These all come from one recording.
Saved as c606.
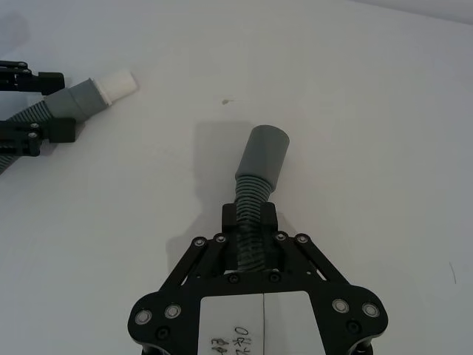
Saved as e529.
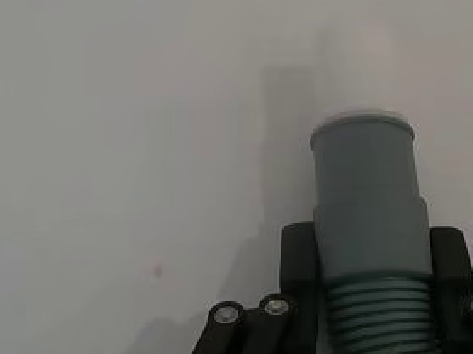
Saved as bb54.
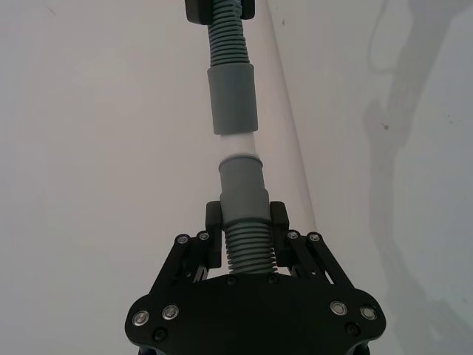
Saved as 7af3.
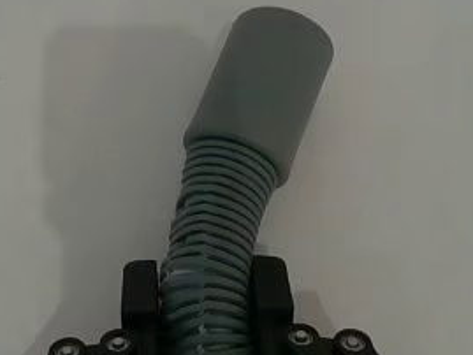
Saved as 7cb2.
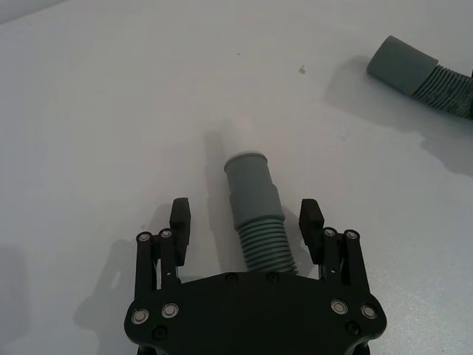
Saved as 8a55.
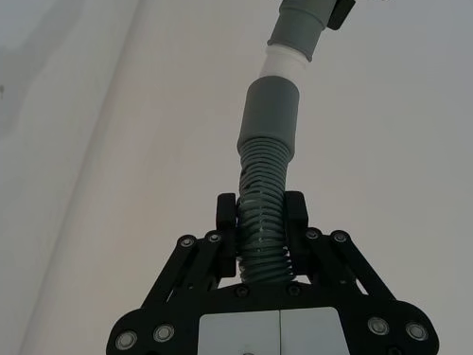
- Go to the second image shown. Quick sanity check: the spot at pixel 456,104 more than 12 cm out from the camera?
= Yes.
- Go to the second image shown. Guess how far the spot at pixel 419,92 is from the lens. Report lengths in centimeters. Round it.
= 17
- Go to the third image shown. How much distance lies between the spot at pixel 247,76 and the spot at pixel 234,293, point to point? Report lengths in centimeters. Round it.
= 12
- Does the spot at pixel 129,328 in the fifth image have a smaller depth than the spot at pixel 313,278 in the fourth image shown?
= Yes.
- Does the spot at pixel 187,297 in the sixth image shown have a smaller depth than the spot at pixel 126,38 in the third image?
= Yes.
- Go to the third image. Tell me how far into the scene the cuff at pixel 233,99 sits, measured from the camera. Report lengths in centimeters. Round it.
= 17
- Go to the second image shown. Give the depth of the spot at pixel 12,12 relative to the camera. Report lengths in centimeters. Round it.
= 19
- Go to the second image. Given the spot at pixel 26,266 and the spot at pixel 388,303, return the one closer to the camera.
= spot at pixel 388,303
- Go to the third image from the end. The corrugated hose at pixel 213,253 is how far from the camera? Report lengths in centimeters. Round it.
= 16
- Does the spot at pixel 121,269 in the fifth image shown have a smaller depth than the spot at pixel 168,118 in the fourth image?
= Yes.
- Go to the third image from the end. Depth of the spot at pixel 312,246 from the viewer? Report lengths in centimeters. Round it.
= 17
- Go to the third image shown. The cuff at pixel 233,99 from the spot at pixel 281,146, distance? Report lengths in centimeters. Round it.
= 26
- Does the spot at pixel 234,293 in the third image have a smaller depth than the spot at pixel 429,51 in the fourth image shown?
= Yes.
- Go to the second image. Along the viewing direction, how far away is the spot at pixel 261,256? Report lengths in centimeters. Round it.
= 16
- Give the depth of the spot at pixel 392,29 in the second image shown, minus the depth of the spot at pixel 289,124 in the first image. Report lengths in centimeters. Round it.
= -3
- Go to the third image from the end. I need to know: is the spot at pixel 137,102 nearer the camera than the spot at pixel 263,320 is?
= No.
